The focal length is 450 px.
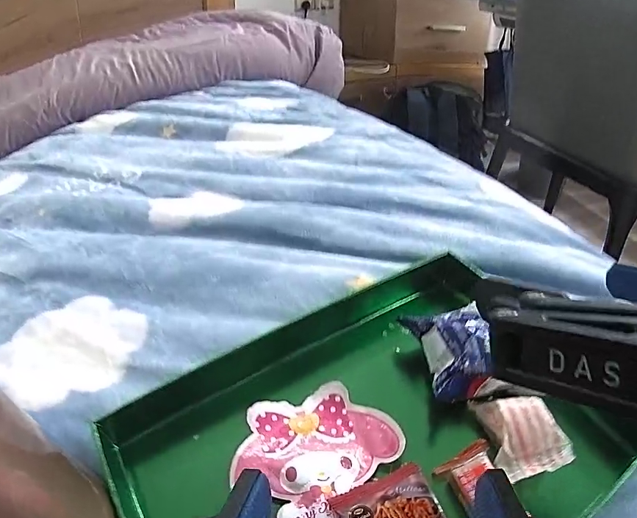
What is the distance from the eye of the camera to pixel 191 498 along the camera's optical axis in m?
0.238

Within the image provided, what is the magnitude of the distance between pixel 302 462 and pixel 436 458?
0.083m

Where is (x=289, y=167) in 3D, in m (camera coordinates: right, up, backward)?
(-0.039, 0.121, -0.583)

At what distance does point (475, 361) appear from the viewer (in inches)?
10.25

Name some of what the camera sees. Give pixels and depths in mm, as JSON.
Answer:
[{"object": "pink striped packet", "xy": [529, 438], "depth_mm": 230}, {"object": "blue packet", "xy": [451, 345], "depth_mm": 272}, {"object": "green tray", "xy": [130, 491], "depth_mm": 241}, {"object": "pink character packet", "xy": [308, 450], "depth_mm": 251}]

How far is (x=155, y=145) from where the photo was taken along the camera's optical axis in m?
0.720

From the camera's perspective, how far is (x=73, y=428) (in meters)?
0.274

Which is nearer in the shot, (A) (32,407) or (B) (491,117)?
(A) (32,407)

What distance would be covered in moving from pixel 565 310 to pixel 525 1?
3.227 ft

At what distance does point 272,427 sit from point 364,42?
1718mm

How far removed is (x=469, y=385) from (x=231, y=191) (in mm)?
373

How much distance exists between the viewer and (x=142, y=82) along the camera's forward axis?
96.7 centimetres

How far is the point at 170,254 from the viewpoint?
1.388ft

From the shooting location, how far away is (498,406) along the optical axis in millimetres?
249

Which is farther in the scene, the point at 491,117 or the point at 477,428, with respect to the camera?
the point at 491,117

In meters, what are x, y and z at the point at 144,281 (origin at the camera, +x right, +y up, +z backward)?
(-0.161, -0.014, -0.396)

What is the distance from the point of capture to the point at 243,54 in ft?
3.463

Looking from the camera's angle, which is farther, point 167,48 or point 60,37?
point 60,37
